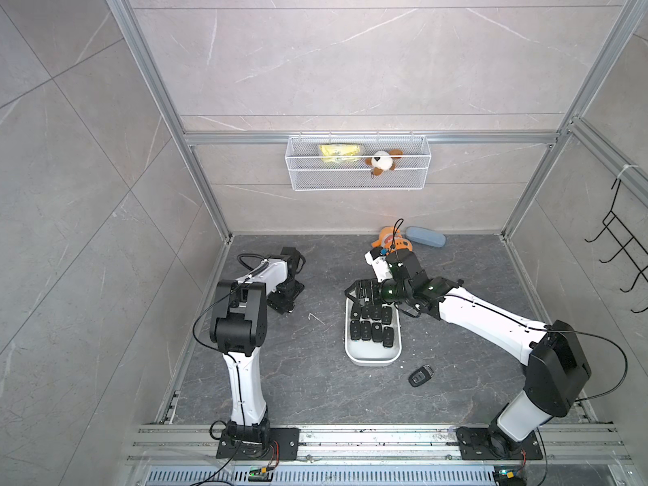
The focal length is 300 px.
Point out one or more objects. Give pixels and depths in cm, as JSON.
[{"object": "black silver car key", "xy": [418, 377], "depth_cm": 84.6}, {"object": "blue glasses case", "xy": [425, 236], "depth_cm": 117.9}, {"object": "aluminium mounting rail", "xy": [563, 443], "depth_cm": 76.2}]
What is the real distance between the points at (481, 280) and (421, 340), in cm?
34.6
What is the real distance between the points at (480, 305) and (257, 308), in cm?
41.8
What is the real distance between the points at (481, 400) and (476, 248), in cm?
58.2
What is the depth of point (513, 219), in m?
1.195
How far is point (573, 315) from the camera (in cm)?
93.6
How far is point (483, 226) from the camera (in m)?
1.260
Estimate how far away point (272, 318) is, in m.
0.988
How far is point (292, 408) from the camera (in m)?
0.809
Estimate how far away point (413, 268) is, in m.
0.643
